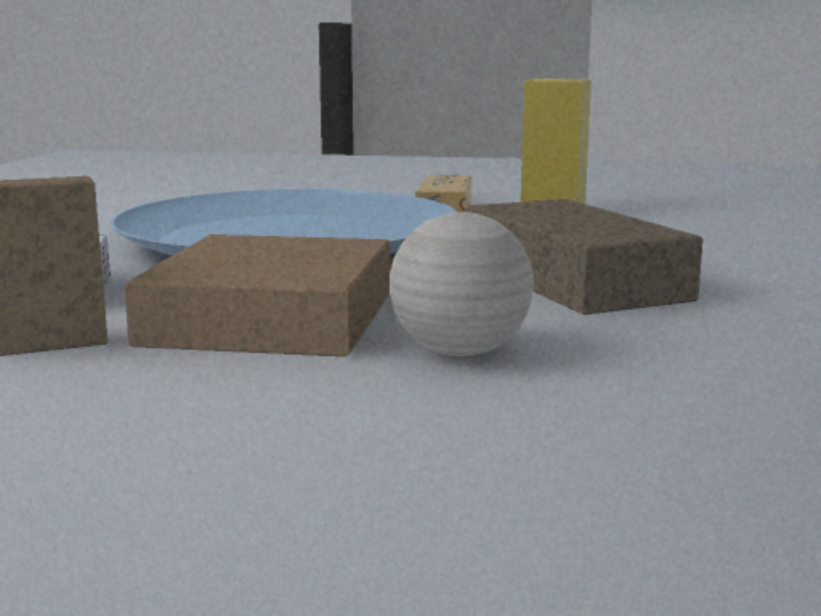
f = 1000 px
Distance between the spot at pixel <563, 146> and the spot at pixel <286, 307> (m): 0.256
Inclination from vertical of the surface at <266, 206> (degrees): 64
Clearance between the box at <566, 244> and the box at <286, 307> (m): 0.050
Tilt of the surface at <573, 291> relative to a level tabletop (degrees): 90
